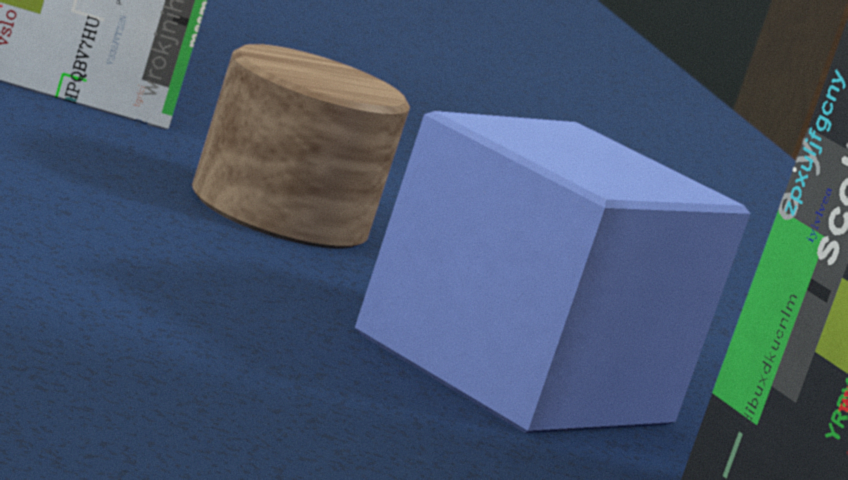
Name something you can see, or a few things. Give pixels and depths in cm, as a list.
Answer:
- cube (550,272): 54.2 cm

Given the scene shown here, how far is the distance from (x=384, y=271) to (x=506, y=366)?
0.123 ft

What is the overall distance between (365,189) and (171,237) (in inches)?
2.08

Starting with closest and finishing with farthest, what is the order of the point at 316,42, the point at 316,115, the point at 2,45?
the point at 316,115
the point at 2,45
the point at 316,42

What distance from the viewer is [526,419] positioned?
0.55m

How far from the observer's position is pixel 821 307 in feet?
1.64

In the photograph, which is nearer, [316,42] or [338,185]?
[338,185]

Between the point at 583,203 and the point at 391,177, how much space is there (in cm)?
18.7

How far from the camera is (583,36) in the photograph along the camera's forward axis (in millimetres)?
1033

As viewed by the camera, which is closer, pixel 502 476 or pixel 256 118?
pixel 502 476

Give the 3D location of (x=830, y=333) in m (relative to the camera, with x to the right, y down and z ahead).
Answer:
(0.073, 0.017, 0.498)

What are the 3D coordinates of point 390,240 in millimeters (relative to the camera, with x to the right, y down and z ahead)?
(-7, 0, 569)

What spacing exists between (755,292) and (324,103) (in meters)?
0.14

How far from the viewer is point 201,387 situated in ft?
1.68

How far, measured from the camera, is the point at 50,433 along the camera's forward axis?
46.4cm

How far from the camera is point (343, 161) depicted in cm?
62.4

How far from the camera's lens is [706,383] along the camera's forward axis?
624 millimetres

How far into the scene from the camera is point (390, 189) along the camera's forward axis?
70.6cm
